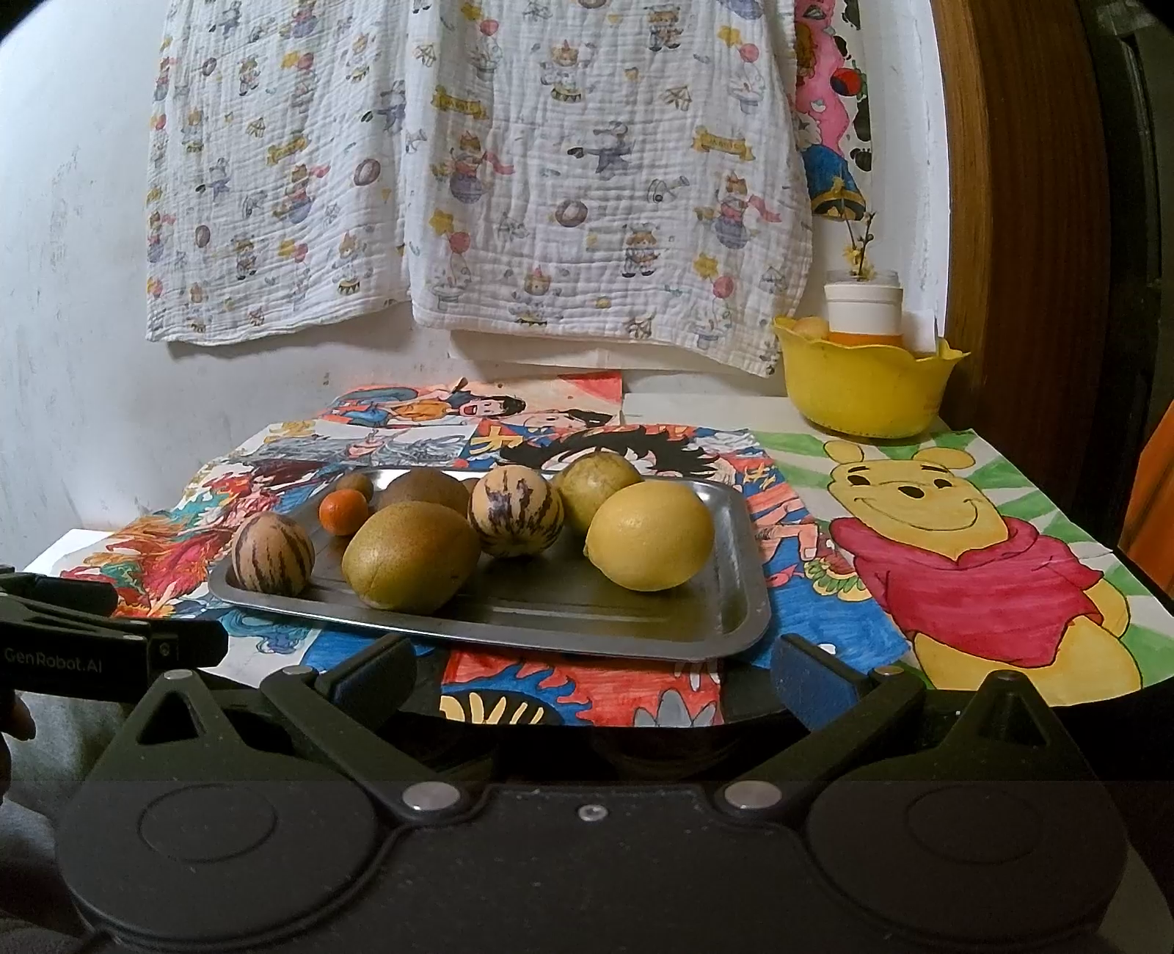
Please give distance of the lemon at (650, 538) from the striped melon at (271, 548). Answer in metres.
0.195 m.
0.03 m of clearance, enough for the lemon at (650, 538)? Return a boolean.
False
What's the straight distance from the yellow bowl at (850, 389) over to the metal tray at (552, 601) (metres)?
0.354 m.
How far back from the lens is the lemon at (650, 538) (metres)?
0.254 m.
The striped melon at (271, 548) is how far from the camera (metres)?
0.250 m.
